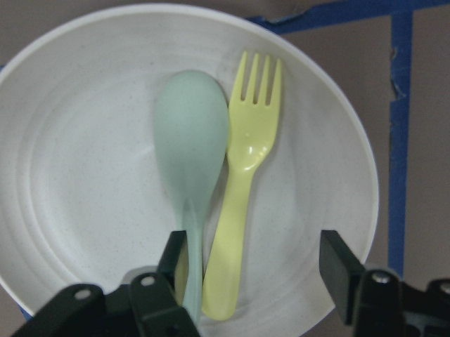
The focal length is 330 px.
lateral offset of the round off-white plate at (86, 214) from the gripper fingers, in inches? 3.6 inches to the left
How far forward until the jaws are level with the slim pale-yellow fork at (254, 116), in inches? Around 0.4 inches
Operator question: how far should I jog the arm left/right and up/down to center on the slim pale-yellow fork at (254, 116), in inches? 0.0 inches to the left; 2.4 inches up
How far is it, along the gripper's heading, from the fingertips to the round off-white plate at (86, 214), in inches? Around 1.0 inches
